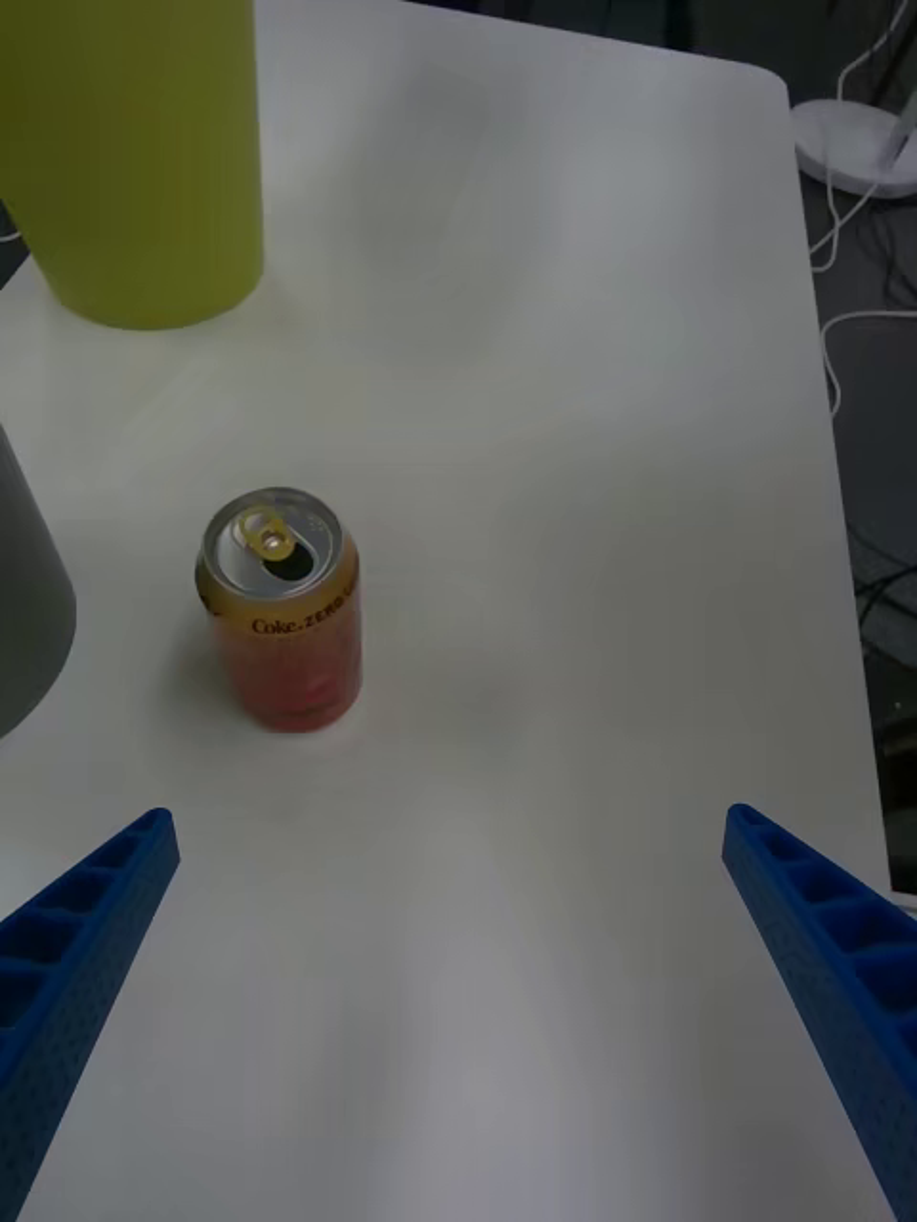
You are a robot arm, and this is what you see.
The width of the can is 2.5 inches.
